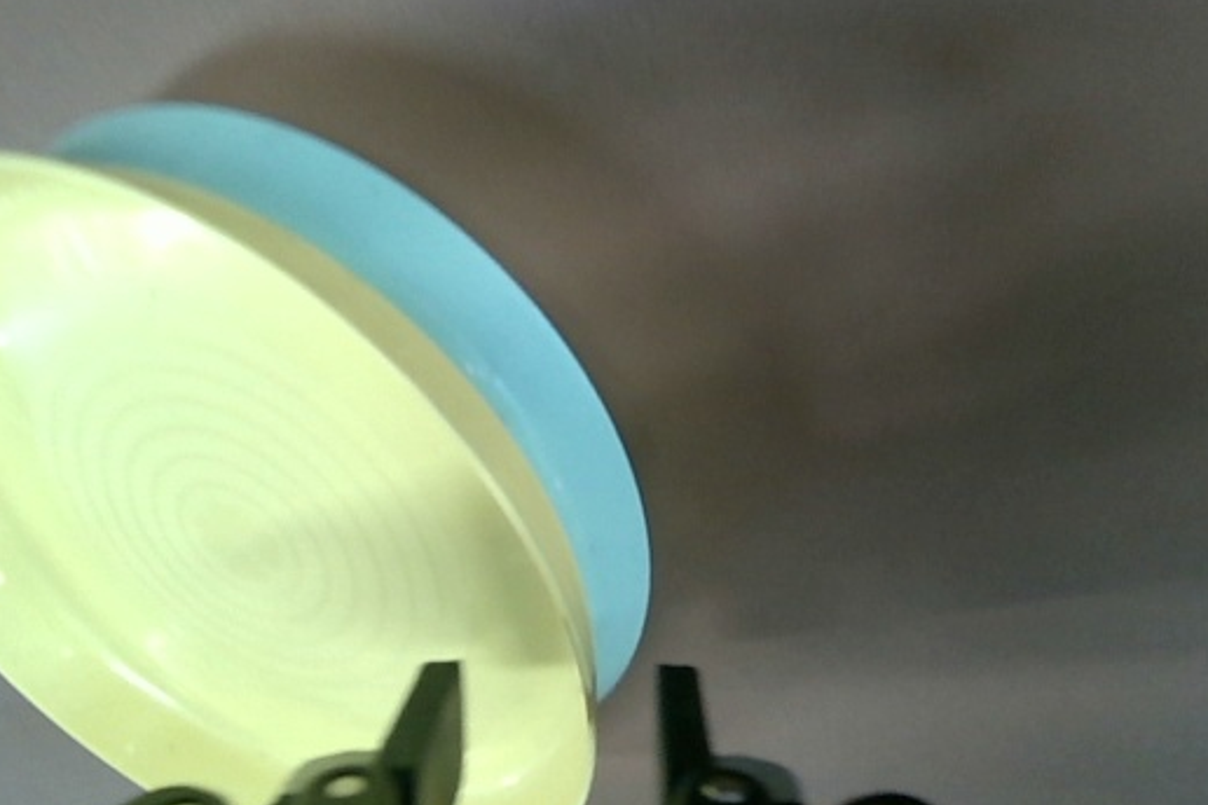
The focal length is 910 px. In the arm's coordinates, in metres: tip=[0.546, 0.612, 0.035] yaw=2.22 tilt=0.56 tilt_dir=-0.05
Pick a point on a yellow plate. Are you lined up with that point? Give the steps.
Yellow plate: pixel (207, 499)
Going straight down, the gripper lands at: (619, 608)
Error right in the picture ~ -0.094 m
Error up in the picture ~ 0.011 m
Picture right, in the arm's axes = (cos(yaw), sin(yaw)) = (cos(2.22), sin(2.22)) = (-0.605, 0.797)
Picture up, in the arm's axes = (-sin(yaw), cos(yaw)) = (-0.797, -0.605)
Move = error right * picture right + error up * picture up = -0.094 * (-0.605, 0.797) + 0.011 * (-0.797, -0.605) = (0.048, -0.082) m
Goal = tip + move = (0.546, 0.612) + (0.048, -0.082) = (0.594, 0.530) m
Distance to move = sqrt(0.048**2 + (-0.082)**2) = 0.095 m
Lined up (within 0.02 m)? 0.095 >= 0.02, so no
